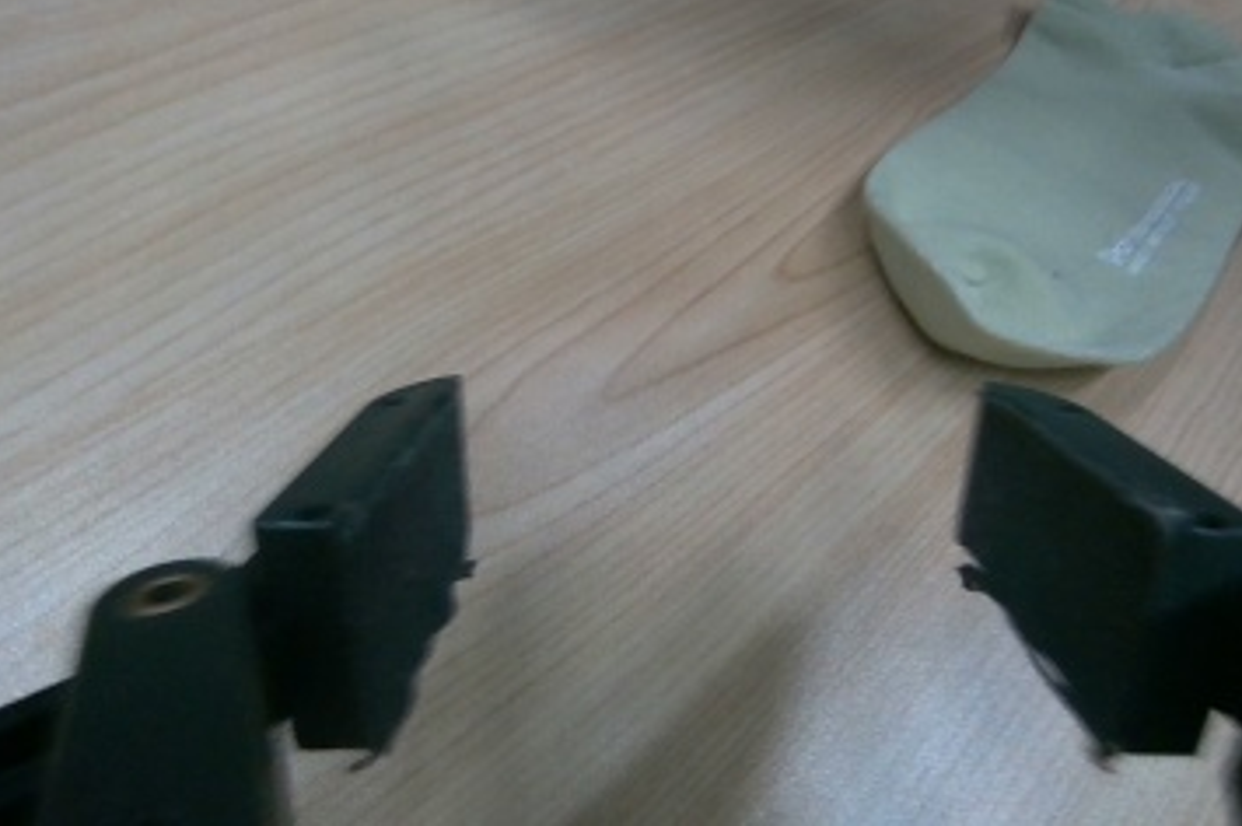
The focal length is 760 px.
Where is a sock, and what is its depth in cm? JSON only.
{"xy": [1061, 201], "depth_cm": 18.9}
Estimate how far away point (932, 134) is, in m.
0.196
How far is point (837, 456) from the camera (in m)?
0.141
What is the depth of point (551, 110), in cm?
17.5
